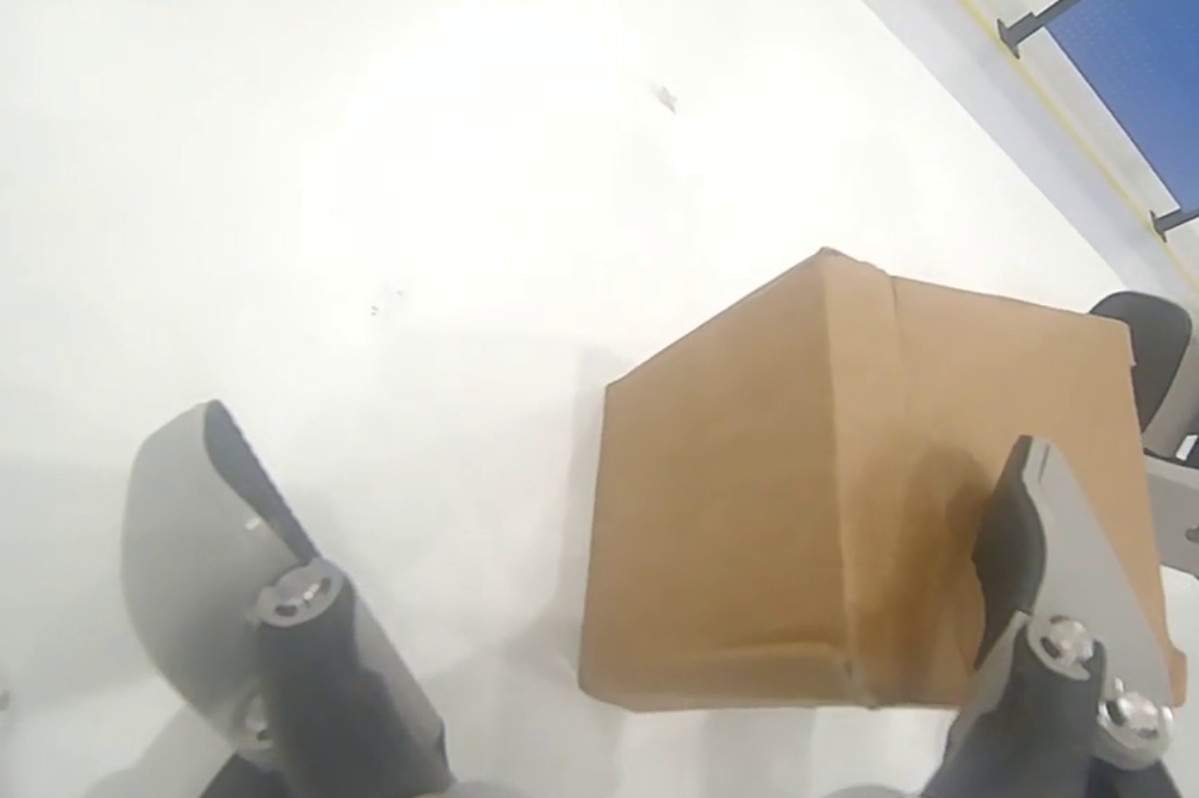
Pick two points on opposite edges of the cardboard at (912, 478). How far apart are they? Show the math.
Physical span ≈ 12.2 cm
Endpoints: (596, 481), (1144, 476)
Span in the image = √((1144 - 596)² + (481 - 476)²) = 548 px
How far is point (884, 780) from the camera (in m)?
0.20
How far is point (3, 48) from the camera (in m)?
0.12
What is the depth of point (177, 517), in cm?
7.8
